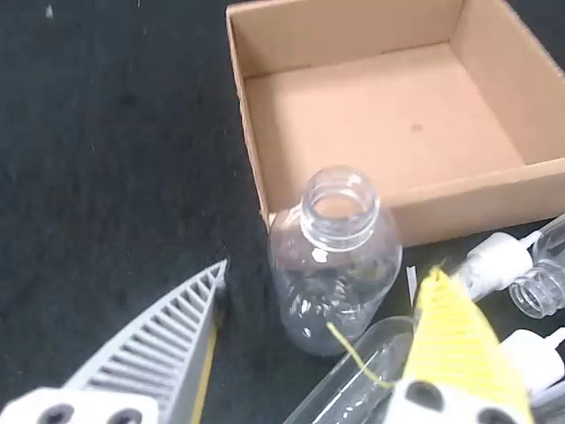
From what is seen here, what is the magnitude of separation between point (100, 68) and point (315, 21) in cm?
18.0

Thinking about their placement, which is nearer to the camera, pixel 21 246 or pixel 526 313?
pixel 526 313

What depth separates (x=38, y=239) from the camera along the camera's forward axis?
0.796 ft

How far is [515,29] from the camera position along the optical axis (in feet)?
0.738

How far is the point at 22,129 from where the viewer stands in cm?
29.9

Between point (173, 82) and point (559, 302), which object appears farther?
point (173, 82)

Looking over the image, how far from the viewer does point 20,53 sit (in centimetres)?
35.3

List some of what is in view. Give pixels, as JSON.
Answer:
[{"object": "uncapped clear bottle", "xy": [335, 256]}]

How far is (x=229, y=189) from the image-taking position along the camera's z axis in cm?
24.9

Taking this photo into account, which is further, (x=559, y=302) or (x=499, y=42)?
(x=499, y=42)

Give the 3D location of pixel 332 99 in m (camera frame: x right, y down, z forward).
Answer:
(0.042, -0.075, 0.281)

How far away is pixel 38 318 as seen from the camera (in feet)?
0.707

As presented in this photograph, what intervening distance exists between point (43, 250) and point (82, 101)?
0.129 metres

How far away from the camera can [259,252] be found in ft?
0.736

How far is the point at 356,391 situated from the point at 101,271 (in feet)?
0.491

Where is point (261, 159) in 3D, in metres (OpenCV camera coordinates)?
(-0.007, -0.031, 0.261)

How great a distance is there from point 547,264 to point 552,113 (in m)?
0.082

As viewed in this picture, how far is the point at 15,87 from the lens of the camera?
12.91 inches
